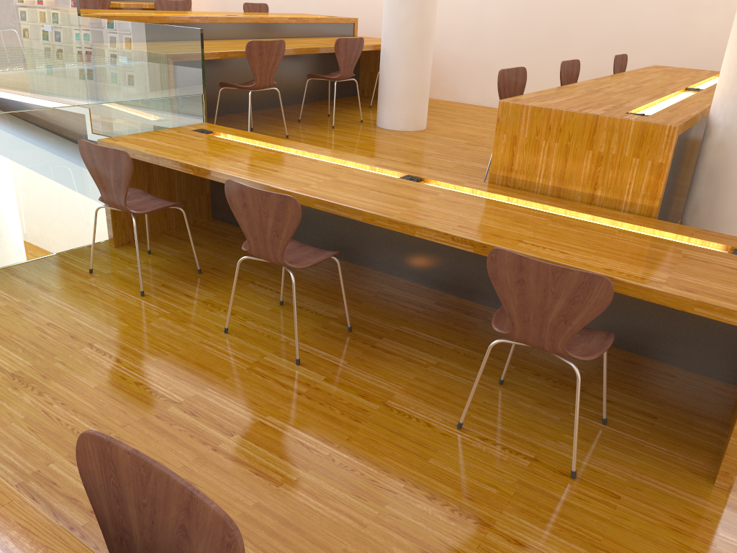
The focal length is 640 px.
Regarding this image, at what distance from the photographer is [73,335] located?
2695 mm

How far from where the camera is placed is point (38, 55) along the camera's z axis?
4558 mm

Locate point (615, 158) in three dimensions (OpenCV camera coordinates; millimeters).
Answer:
(1031, -492, 2670)

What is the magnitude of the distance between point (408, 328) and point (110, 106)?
2033 millimetres

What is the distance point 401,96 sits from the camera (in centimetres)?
516

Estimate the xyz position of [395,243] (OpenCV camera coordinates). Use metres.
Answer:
(0.14, -0.18, 3.38)

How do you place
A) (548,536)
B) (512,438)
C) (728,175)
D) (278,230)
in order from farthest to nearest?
(728,175), (278,230), (512,438), (548,536)

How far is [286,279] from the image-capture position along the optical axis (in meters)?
3.34

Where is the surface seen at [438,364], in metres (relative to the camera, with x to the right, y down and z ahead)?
(0.29, 0.36, 2.64)

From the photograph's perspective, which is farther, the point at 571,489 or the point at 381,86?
the point at 381,86

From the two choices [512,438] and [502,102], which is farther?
[502,102]

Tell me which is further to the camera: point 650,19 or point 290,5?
point 290,5

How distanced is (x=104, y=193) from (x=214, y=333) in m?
0.91

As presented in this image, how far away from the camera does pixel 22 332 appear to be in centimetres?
269

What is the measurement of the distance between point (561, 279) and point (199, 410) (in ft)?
4.32

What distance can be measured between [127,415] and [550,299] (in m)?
1.47

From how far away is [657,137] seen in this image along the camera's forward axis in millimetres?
2553

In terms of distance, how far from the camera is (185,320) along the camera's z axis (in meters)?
2.87

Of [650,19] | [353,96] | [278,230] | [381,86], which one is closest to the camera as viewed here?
[278,230]

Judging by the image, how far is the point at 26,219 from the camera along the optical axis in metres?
3.28

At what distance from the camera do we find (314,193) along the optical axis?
2.69 m

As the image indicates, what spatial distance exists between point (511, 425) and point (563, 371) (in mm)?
481

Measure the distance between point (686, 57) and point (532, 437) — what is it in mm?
4711
